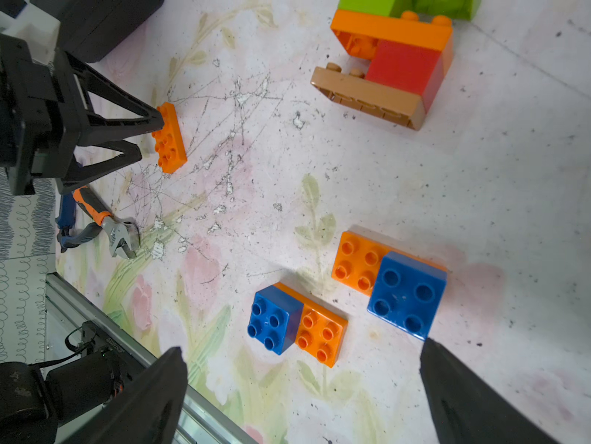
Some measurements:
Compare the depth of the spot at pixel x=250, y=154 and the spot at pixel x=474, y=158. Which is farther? the spot at pixel x=250, y=154
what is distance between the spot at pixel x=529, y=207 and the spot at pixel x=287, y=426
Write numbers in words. twenty-three centimetres
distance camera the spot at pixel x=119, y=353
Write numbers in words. thirty-five centimetres
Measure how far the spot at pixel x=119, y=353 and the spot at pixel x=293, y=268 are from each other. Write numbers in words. thirty-one centimetres
